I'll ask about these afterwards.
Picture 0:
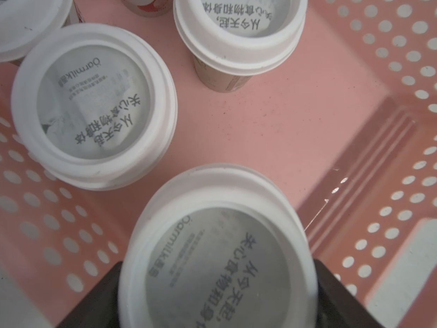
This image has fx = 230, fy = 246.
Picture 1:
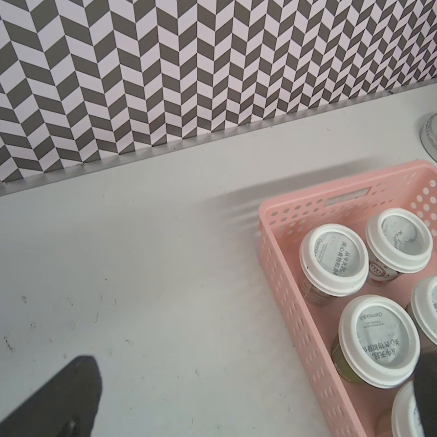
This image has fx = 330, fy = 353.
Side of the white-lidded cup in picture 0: left.
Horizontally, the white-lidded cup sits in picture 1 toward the right.
